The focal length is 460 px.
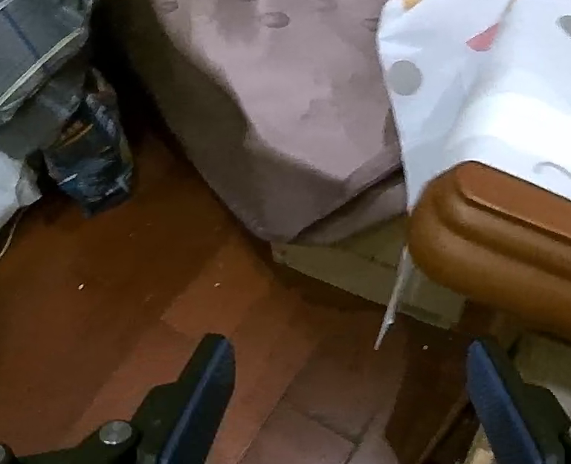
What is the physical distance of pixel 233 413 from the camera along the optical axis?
0.568 meters

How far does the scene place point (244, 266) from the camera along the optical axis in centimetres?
71.6

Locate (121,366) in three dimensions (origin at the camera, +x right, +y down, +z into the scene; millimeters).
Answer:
(-248, 199, 631)

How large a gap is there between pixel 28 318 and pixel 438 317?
67.1cm

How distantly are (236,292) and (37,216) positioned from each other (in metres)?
0.494

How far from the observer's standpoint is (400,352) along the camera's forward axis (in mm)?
590

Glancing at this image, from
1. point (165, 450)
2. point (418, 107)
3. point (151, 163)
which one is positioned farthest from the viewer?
point (151, 163)

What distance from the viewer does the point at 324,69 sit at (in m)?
0.484

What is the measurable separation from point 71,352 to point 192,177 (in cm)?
39.6

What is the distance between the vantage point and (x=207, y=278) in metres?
0.710

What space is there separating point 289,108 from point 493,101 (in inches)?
14.91

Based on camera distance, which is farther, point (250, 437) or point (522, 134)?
point (250, 437)

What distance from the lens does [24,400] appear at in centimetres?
60.7

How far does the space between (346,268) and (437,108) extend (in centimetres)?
28.4

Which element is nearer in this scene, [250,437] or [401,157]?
[401,157]

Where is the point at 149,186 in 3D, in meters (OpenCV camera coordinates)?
(-0.267, -0.087, 0.865)

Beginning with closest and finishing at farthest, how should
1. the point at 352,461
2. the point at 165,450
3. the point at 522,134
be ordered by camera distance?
the point at 165,450, the point at 522,134, the point at 352,461

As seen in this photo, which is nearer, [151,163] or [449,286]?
[449,286]

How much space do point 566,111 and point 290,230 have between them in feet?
1.401

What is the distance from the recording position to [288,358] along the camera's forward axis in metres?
0.608

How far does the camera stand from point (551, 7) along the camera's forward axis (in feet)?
0.602

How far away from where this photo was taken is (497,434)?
8.6 cm

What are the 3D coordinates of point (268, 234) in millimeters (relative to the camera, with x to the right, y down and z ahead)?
(-22, 4, 601)
